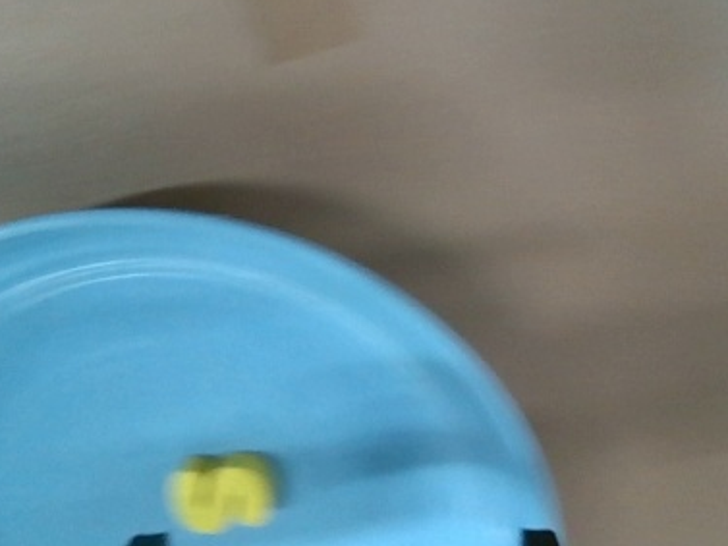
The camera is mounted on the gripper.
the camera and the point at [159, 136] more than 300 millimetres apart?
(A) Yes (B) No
B
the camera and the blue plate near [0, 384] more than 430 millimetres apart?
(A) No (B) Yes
A
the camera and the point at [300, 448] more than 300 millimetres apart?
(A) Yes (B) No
B
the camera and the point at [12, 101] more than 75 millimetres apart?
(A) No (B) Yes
B
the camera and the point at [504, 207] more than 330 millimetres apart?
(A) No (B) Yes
A
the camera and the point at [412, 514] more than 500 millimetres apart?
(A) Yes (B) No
B
